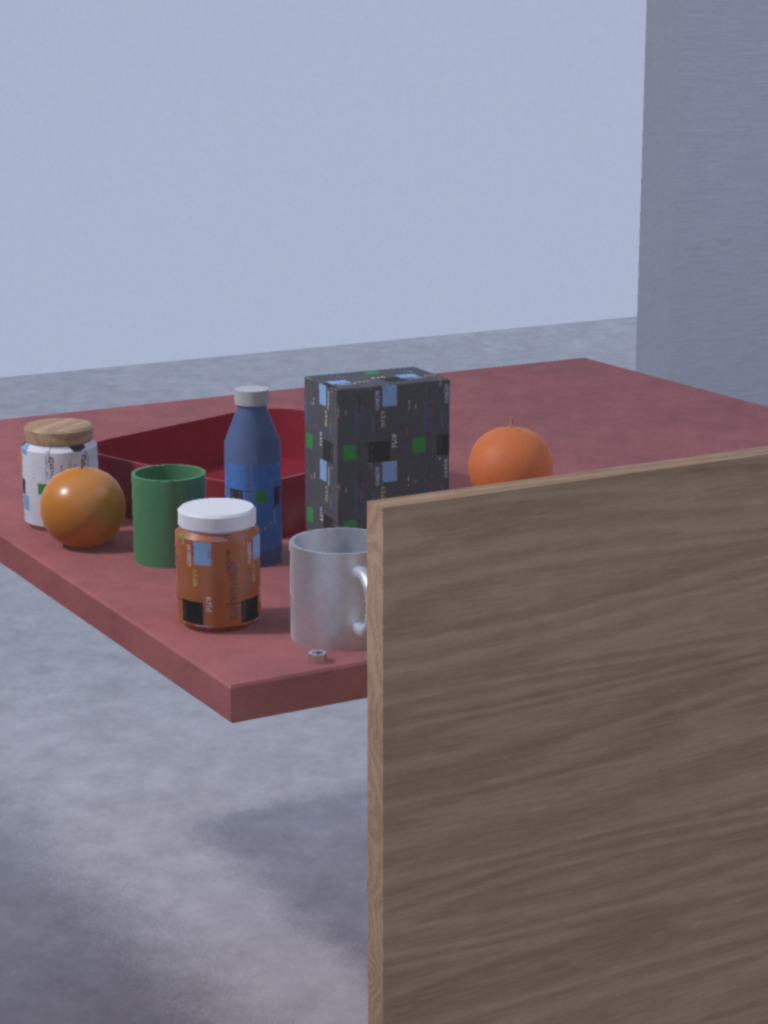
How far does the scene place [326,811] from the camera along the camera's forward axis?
10.187 feet

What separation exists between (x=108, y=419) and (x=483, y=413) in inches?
17.54

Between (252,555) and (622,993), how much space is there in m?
0.452

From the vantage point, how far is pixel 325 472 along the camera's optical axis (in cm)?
176.4

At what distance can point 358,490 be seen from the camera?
69.06 inches

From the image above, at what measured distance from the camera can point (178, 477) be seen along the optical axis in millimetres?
1893

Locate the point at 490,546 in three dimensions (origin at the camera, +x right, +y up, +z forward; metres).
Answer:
(0.068, -0.022, 1.331)

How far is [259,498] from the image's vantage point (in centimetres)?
183.7

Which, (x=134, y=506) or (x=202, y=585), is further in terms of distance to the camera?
(x=134, y=506)

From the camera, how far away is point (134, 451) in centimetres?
213.0

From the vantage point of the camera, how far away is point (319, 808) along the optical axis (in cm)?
311.6

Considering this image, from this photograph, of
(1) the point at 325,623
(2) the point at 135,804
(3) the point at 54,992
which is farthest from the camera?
(2) the point at 135,804

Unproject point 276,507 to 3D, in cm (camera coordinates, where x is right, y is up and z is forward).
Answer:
(-9.5, 0.4, 185.0)

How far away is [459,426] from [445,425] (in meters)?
0.657

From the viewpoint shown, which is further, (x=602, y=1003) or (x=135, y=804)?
(x=135, y=804)

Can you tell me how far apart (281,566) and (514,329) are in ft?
18.202

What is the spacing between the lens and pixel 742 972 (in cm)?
152.5
